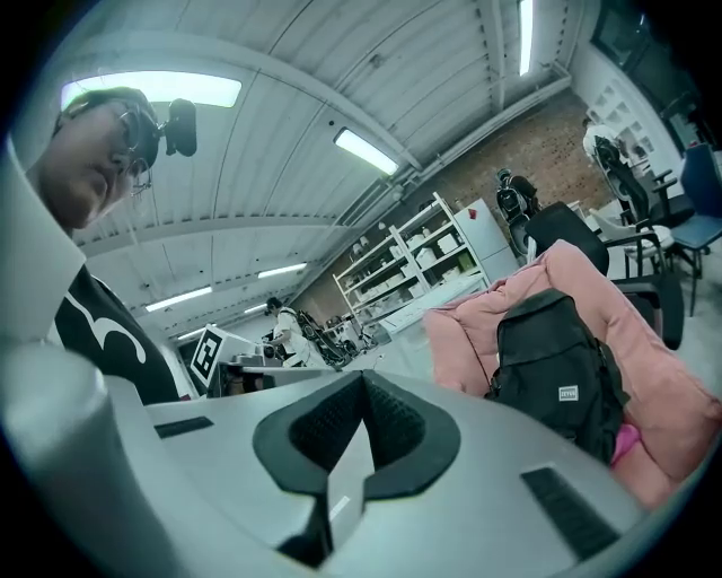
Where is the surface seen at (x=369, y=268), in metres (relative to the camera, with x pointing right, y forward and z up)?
(0.146, 4.040, 0.493)

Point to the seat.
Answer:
(665, 405)

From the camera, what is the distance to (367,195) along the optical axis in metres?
3.03

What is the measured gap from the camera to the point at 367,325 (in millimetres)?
4118

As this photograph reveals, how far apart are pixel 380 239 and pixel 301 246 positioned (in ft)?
6.35

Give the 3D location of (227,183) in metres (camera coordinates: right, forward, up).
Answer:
(-1.657, 1.548, 1.284)

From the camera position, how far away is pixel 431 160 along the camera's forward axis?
2.73 metres

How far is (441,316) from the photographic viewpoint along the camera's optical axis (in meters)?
0.63

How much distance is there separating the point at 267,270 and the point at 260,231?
3.365 feet

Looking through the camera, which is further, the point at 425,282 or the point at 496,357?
the point at 425,282

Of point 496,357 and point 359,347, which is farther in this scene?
point 359,347

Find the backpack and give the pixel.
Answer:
(556,369)

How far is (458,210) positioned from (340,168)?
216.1 centimetres

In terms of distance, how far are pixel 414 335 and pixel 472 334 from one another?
0.49 metres

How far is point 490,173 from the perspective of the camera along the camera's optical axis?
7.875 ft

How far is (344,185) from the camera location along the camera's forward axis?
276.8cm

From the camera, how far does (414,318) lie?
1.02 metres

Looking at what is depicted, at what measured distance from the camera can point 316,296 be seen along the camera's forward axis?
223.48 inches

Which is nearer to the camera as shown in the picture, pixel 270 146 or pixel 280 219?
pixel 270 146
